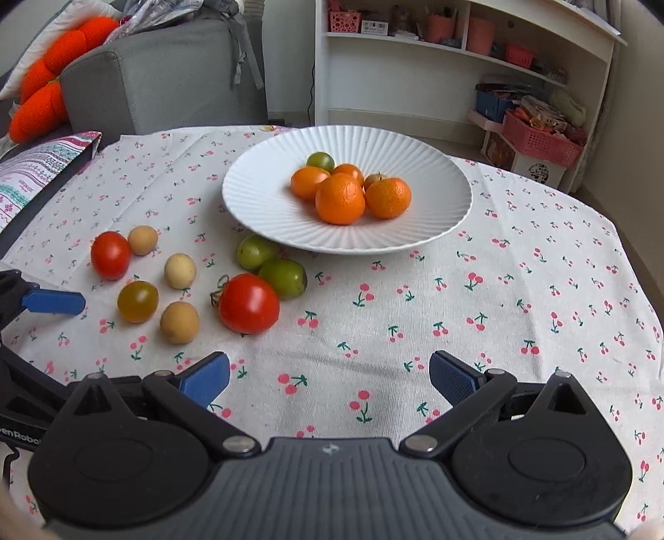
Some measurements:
Prompt: I'd like to know how much farther the cloth-covered counter at (415, 299) is than the red tomato at (248, 303) from where the camera is.
a. 0.007 metres
b. 0.014 metres
c. 0.031 metres
d. 0.003 metres
Response: c

Prompt: I'd like to know how much farther the white ribbed plate at (265, 199) is than the surface at (262, 224) from where the camera is.
a. 0.043 metres
b. 0.069 metres
Response: a

Prompt: I'd like to know how much farther the surface at (482, 170) is than the green fruit at (283, 277) from where the camera is.
a. 0.140 metres
b. 0.219 metres
Response: a

Prompt: I'd like to know how much farther the surface at (261, 104) is than the yellowish tomato at (137, 302) from where the camera is.
a. 0.826 metres
b. 0.207 metres
c. 0.414 metres
Response: a

Prompt: how much further back is the surface at (503, 323) compared to the surface at (221, 364)
a. 0.075 metres
b. 0.124 metres
Response: a

Prompt: Depth estimate for the surface at (553, 276), please.
a. 0.117 metres
b. 0.220 metres
Response: b

Prompt: I want to know how far the green fruit at (283, 277) is from the cloth-covered counter at (415, 299).
a. 0.060 metres
b. 0.026 metres
c. 0.039 metres
d. 0.090 metres
Response: d

